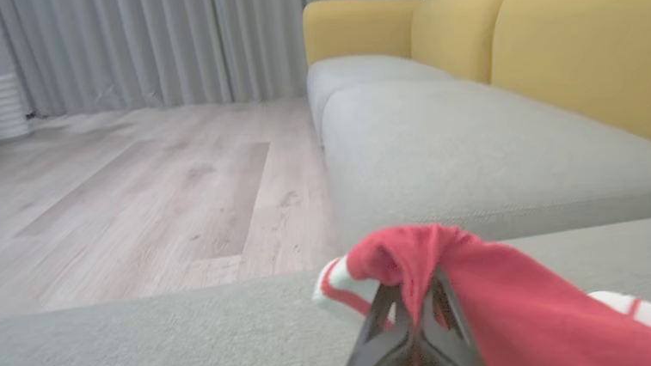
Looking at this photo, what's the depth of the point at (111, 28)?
Roughly 339.9 cm.
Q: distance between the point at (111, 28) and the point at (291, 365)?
Close to 366.3 cm.
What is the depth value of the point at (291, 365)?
Estimated at 23.4 cm.
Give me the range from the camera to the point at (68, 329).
The depth is 32.5 cm.
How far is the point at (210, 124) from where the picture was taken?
283.0 cm or so.
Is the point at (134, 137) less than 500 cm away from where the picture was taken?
Yes
